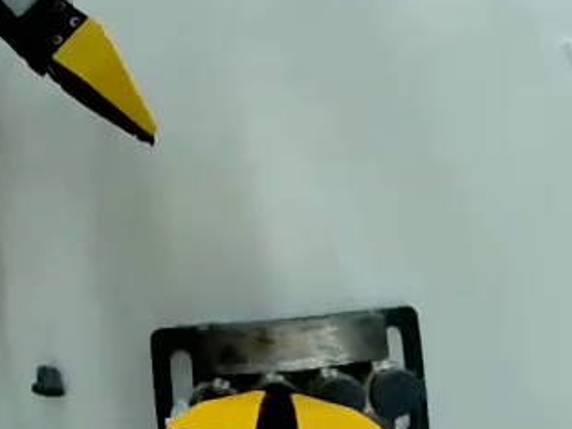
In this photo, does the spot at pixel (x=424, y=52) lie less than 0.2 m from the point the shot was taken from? no
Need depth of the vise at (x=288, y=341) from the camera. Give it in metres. 0.144 m
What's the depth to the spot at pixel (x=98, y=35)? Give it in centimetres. 10.8 cm
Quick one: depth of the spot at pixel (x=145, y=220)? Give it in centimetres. 20.1 cm
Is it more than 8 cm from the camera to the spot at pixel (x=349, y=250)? yes
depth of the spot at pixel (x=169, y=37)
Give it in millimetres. 242 mm
